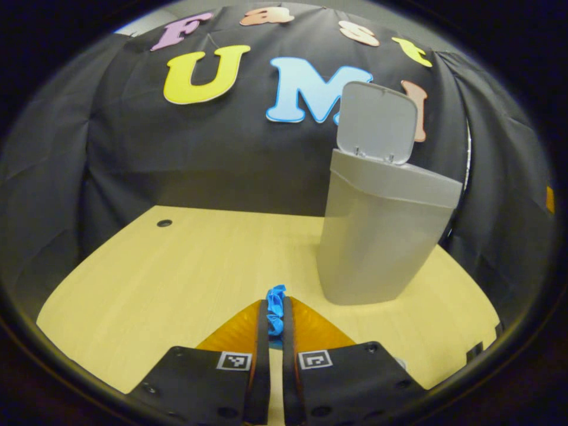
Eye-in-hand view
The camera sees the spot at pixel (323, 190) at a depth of 0.70 m.
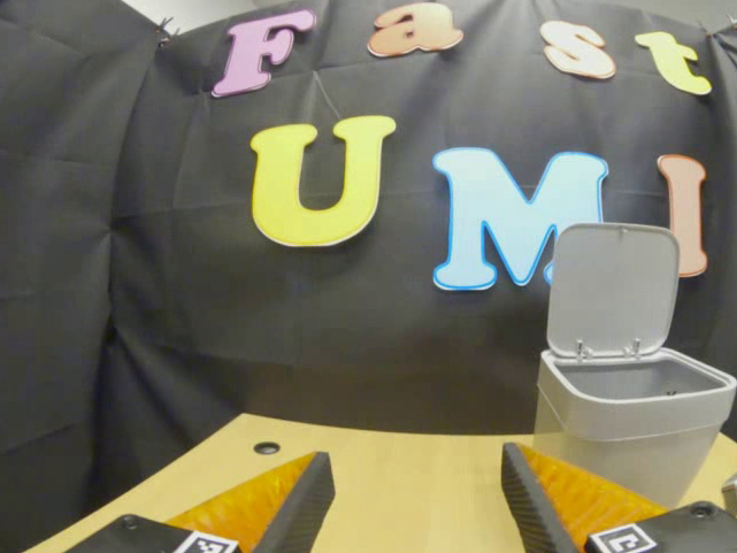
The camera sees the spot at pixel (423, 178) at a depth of 0.77 m.
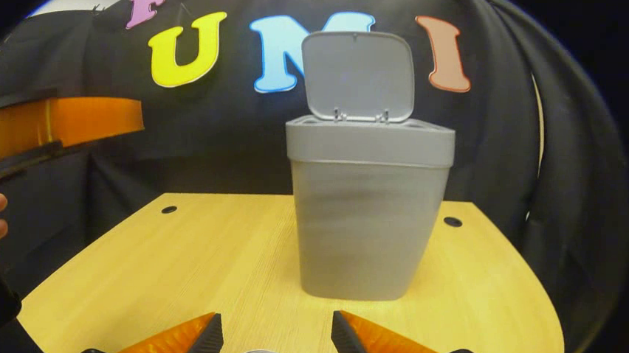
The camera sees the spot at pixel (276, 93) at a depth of 0.61 m.
